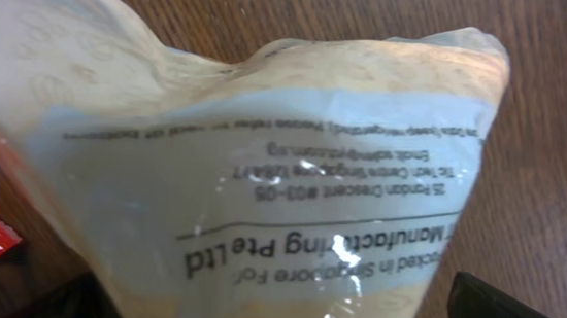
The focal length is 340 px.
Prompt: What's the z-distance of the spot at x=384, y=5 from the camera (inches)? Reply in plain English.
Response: The camera is 4.1 inches from the spot at x=384, y=5.

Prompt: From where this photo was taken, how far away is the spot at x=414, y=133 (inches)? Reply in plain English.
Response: It's roughly 2.1 inches from the lens.

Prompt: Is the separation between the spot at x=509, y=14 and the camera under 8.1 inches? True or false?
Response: True

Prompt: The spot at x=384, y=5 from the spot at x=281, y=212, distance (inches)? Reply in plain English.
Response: roughly 3.4 inches

